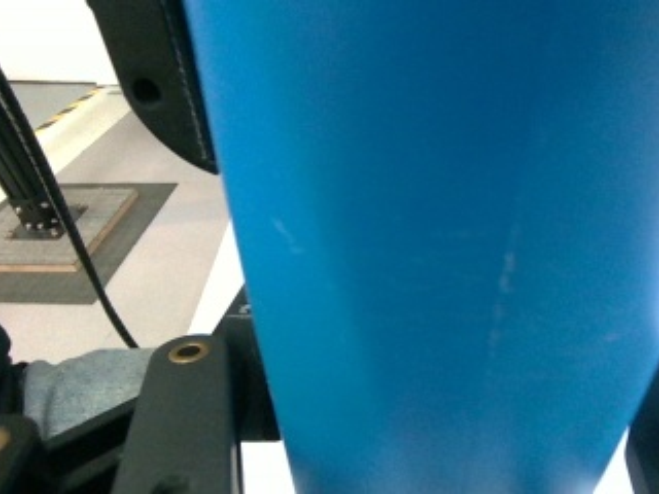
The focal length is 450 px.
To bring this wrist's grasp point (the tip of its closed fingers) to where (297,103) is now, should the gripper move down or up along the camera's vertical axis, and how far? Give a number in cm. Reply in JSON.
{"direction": "up", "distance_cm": 1.8}

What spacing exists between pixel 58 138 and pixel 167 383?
219.4 centimetres

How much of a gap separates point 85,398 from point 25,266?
1.129 meters

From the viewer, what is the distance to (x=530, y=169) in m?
0.035

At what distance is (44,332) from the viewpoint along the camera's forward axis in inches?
42.84

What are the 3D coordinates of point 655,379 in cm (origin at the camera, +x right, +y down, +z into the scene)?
(5.1, 2.1, 6.5)

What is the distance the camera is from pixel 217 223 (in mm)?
1378

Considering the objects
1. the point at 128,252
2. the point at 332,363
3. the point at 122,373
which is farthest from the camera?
the point at 128,252

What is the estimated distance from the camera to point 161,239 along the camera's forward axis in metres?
1.336

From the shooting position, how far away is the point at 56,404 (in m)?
0.314

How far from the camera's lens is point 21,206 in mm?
1313

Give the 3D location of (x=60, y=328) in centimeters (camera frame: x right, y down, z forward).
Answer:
(-62.1, 18.9, 109.5)

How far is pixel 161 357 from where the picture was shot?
76mm

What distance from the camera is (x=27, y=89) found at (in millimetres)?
2437

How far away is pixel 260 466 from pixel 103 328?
1027 mm

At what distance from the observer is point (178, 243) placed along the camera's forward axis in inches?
51.70

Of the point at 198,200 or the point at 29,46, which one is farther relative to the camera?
the point at 29,46

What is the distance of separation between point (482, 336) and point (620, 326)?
16 mm

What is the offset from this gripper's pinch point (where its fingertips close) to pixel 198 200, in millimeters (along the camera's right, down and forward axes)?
(-436, -156, 1374)

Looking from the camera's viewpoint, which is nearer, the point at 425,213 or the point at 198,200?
the point at 425,213

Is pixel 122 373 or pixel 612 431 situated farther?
pixel 122 373

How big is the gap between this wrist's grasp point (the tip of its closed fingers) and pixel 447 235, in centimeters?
7.2

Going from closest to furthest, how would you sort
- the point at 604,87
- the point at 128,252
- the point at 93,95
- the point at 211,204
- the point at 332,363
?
the point at 604,87 < the point at 332,363 < the point at 128,252 < the point at 211,204 < the point at 93,95

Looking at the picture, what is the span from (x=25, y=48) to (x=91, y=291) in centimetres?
183.6

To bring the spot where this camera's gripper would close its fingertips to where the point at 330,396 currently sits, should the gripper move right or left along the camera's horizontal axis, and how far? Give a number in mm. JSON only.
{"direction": "left", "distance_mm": 19}

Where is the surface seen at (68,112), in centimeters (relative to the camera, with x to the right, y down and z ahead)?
(-117.8, -61.5, 213.9)

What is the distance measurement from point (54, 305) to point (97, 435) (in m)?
1.258
